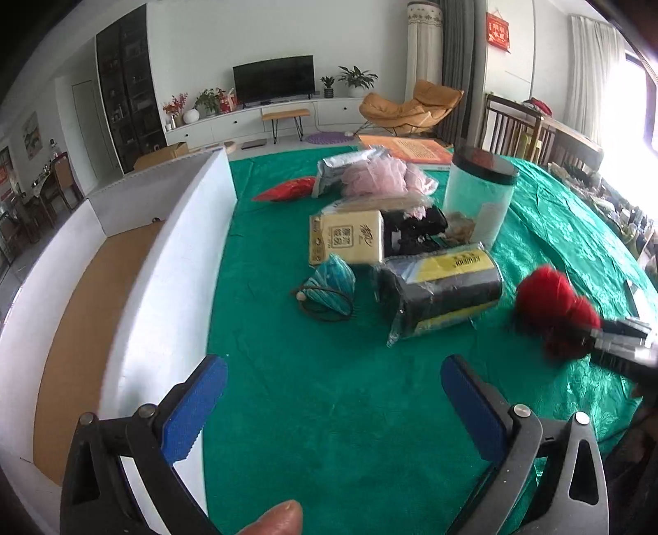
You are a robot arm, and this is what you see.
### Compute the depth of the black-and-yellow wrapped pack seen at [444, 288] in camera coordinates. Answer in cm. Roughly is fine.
About 18 cm

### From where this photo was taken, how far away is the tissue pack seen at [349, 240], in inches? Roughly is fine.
About 9 in

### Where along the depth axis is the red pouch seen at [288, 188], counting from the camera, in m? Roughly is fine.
About 0.35 m

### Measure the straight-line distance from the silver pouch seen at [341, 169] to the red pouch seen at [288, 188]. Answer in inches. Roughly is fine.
About 3 in

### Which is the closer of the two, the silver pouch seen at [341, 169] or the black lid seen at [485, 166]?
The black lid

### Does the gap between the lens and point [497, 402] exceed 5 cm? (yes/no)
Yes

